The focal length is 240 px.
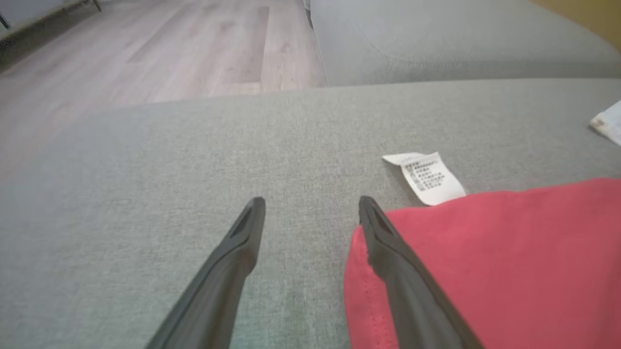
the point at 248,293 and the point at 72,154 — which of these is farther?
the point at 72,154

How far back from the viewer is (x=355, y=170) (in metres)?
0.177

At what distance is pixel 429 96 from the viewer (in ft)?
0.804

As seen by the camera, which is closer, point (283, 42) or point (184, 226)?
point (184, 226)

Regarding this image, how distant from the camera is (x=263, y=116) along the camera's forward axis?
0.771 feet

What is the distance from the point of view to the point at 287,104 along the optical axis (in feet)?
0.811

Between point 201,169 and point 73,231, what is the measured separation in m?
0.096

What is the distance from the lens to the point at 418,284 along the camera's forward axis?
6.6 cm

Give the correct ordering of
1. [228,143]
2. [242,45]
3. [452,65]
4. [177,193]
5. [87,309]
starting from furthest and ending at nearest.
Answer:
1. [242,45]
2. [452,65]
3. [228,143]
4. [177,193]
5. [87,309]

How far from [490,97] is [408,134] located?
0.123m

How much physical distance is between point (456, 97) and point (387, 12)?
1.286 ft

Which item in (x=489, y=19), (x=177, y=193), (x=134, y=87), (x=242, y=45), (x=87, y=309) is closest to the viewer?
(x=87, y=309)

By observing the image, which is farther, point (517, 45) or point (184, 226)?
point (517, 45)

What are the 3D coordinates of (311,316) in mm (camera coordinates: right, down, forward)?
(1, 66, 118)

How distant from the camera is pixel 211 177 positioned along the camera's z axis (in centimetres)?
18.1

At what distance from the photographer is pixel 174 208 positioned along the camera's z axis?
0.164m

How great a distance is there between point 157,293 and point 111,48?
6.040 ft

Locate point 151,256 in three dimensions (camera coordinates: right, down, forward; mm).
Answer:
(-97, 44, 142)

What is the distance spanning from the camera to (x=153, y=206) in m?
0.167

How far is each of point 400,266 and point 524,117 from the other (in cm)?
23.9

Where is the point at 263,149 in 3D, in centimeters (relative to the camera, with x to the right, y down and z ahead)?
(-3.9, -3.0, 19.8)

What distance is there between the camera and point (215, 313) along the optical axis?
61 millimetres

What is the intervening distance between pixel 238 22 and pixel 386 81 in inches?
61.28
